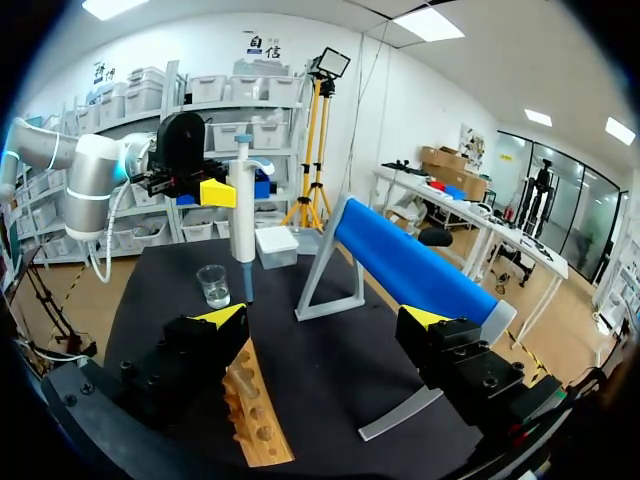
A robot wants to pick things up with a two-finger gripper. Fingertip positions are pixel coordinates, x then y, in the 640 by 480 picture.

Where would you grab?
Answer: [[196, 288], [232, 279]]

